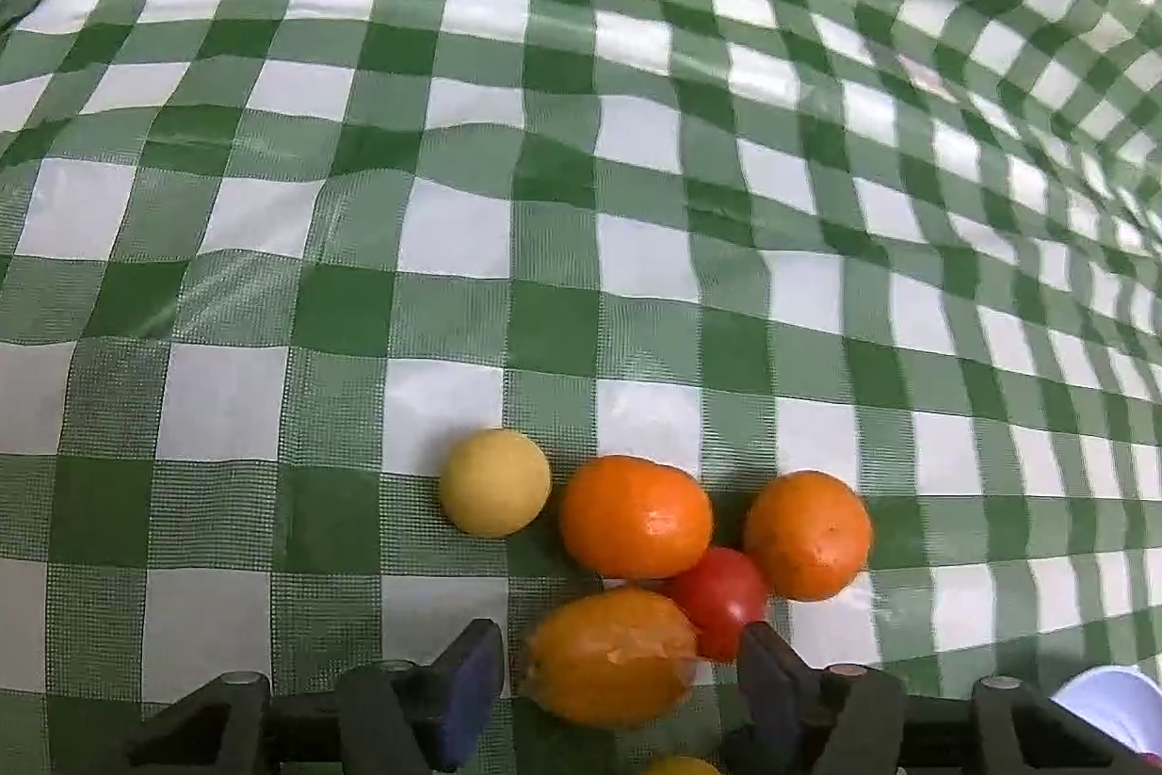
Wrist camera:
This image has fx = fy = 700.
### With zero at the image's left edge, would a horizontal ruler reading at the red tomato at 724,592 exceed one at the small yellow fruit at 493,481?
Yes

### With zero at the image's left edge, would a horizontal ruler reading at the small yellow fruit at 493,481 exceed one at the red tomato at 724,592?
No

